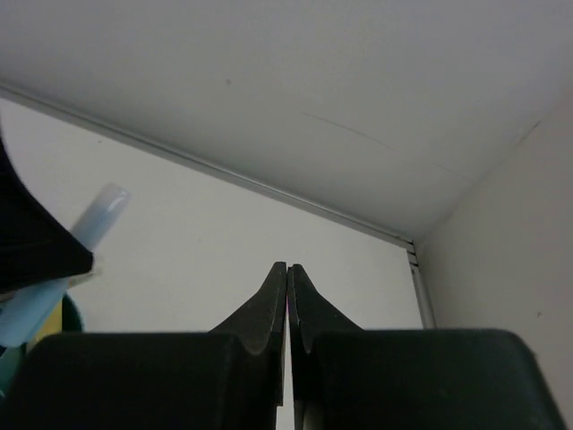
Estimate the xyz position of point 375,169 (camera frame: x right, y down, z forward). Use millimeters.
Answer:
(160, -96, 682)

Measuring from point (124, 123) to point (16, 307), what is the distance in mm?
501

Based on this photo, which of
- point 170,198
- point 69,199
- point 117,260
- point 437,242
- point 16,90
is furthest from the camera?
point 437,242

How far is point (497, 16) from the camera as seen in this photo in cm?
49.1

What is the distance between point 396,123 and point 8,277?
22.68 inches

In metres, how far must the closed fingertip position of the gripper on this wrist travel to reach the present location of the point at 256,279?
0.370

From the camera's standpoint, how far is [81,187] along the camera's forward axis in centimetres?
49.0

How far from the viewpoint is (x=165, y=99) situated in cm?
60.9

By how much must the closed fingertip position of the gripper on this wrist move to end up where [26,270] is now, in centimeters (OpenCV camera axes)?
(-14.6, 0.7, 4.6)

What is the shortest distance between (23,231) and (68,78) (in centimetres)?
52.7

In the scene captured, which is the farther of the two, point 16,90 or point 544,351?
point 16,90

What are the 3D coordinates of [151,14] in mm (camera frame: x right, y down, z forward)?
(-210, -305, 518)

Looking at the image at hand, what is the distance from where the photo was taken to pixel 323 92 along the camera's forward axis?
1.916 ft

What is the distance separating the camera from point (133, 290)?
0.424 meters

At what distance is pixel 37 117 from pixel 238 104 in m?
0.314

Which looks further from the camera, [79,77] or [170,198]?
[79,77]

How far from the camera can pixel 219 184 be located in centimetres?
61.3

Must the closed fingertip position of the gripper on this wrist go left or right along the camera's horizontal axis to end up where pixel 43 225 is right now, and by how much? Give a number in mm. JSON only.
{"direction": "left", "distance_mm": 139}

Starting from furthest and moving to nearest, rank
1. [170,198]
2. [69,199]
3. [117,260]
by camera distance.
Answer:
[170,198] → [69,199] → [117,260]

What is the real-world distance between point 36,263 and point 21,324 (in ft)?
0.162

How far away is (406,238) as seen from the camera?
790 mm

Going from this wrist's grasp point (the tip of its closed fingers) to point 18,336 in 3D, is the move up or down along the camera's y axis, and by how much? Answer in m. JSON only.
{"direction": "down", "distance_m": 0.051}

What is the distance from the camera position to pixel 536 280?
502 mm

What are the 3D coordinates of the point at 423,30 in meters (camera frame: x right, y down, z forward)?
(0.192, -0.276, 0.510)

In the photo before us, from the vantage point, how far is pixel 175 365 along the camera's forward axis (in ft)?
0.104

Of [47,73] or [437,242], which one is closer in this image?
[47,73]

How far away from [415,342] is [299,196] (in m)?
0.686
